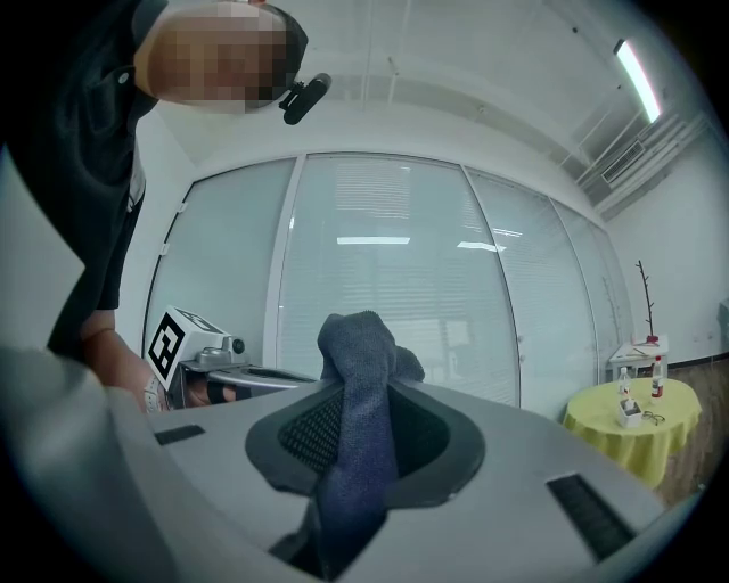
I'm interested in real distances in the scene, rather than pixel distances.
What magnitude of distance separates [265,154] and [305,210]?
66.3 cm

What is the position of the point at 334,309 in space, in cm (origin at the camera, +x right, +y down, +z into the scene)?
(-13.0, 6.2, 66.3)

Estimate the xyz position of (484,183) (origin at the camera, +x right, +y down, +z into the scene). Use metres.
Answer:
(0.833, -0.781, 0.960)

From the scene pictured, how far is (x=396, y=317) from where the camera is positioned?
0.677 m

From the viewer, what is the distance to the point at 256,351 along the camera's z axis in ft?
1.916

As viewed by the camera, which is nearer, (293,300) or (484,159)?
(293,300)

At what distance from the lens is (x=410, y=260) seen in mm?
750

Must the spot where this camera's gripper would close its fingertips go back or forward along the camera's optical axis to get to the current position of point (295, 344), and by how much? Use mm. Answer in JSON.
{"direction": "forward", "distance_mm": 505}

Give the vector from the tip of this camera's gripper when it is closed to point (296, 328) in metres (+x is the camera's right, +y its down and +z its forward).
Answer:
(-0.266, 0.083, 0.522)

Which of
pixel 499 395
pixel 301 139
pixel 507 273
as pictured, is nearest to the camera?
pixel 499 395

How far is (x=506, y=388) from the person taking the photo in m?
0.617

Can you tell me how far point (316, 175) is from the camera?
2.804 ft

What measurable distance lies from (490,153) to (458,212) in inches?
40.59

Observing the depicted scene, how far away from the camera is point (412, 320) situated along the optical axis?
67.7 centimetres

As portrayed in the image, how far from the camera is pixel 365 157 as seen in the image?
36.83 inches

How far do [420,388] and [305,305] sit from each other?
2.083 feet

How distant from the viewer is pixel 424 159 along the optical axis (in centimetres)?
96.6

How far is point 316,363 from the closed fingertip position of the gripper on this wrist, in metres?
0.568

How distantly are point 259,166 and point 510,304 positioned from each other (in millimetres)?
1689

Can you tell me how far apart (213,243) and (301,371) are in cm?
80.2

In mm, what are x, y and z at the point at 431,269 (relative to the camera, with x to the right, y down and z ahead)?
(287, -109, 746)

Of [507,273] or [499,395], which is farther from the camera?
[507,273]

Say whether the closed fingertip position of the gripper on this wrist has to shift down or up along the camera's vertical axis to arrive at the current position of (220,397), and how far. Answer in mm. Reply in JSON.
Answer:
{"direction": "down", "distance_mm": 42}

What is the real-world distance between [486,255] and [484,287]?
0.188m

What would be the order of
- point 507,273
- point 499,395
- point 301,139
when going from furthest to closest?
1. point 301,139
2. point 507,273
3. point 499,395

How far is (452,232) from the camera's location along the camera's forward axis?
2.671 ft
